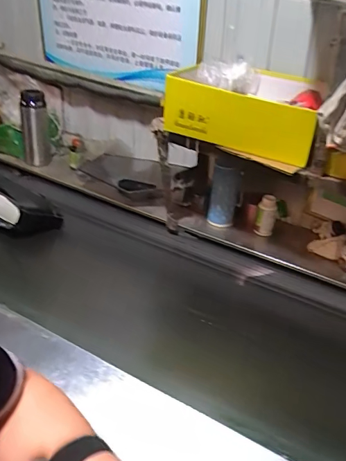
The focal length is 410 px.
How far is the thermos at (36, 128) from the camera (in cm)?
124.1
